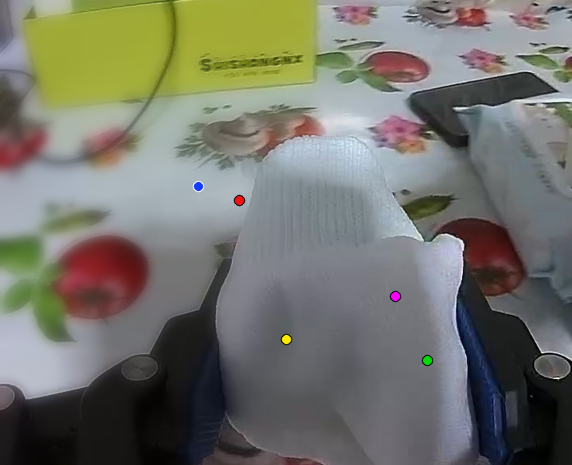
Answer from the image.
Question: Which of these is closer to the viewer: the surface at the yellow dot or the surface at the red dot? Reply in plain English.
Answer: It's the surface at the yellow dot.

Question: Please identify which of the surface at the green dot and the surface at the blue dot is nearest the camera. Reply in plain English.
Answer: I'd say the surface at the green dot.

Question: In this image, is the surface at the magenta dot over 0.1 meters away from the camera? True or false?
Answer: False

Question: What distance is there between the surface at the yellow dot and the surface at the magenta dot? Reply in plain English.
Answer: roughly 0.020 meters

